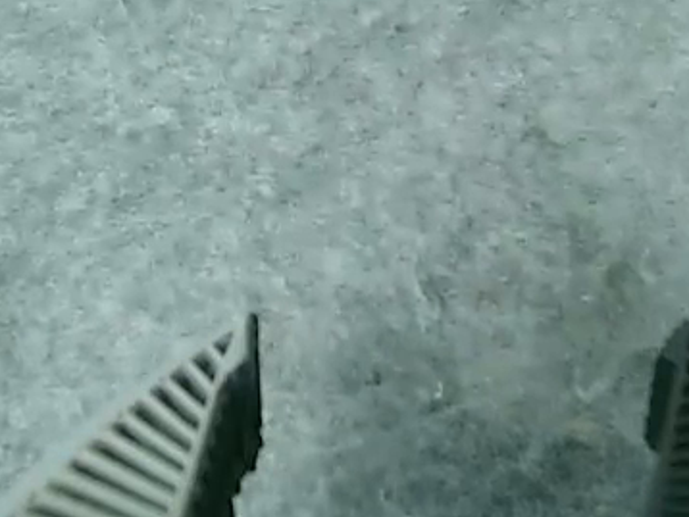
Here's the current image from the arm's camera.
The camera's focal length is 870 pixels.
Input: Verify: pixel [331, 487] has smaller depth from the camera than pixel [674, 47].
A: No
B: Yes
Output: B
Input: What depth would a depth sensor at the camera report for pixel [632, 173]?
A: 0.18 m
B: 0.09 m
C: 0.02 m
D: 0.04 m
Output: A
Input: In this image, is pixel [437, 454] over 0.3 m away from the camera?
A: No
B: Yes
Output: A
